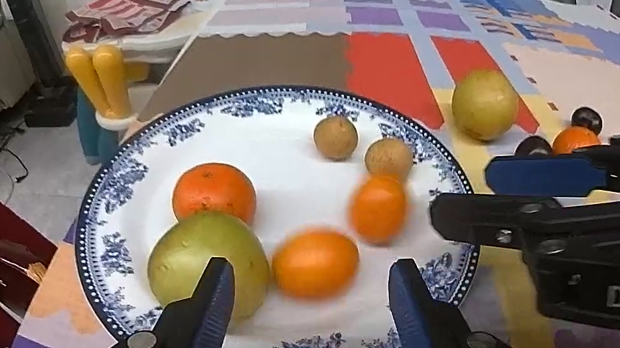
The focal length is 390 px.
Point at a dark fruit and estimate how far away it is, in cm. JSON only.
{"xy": [584, 116], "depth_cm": 25.6}
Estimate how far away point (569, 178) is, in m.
0.140
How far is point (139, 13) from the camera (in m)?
1.153
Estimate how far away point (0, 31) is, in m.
1.292
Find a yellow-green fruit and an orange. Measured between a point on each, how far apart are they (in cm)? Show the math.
Yellow-green fruit: at (484, 101), depth ≈ 23.8 cm
Orange: at (218, 187), depth ≈ 17.8 cm
Gap in the image plane ≈ 16.5 cm
Depth gap = 23.8 - 17.8 = 6.0 cm
Total distance = sqrt(gap in the image plane^2 + depth gap^2) = sqrt(16.5^2 + 6.0^2) = 17.6 cm
